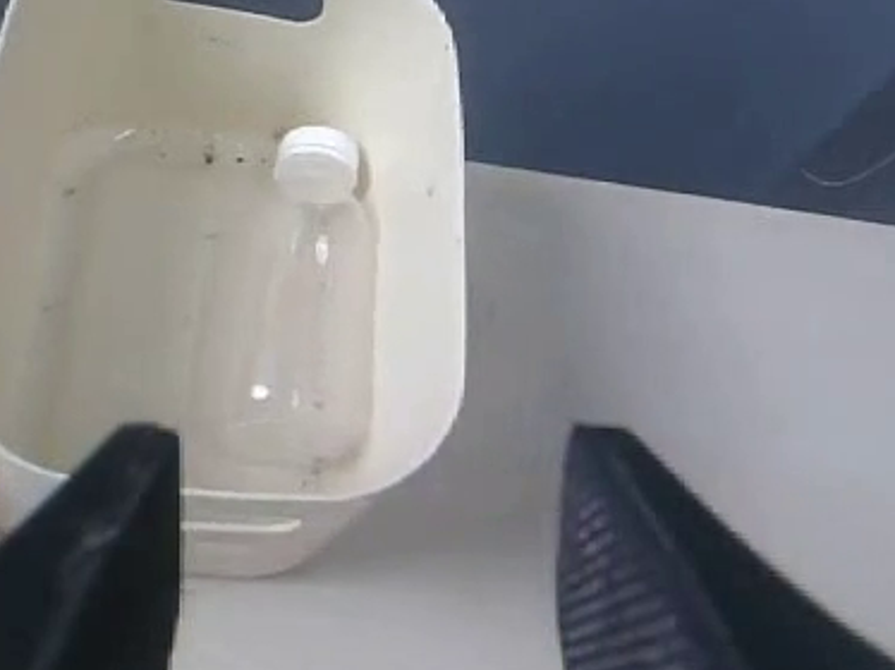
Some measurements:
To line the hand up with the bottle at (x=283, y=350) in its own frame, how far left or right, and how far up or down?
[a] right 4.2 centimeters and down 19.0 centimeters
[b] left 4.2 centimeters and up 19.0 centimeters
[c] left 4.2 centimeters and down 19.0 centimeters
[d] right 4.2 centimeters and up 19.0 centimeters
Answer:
[c] left 4.2 centimeters and down 19.0 centimeters
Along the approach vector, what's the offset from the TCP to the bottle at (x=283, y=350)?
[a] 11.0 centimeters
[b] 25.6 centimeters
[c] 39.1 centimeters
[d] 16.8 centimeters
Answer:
[c] 39.1 centimeters
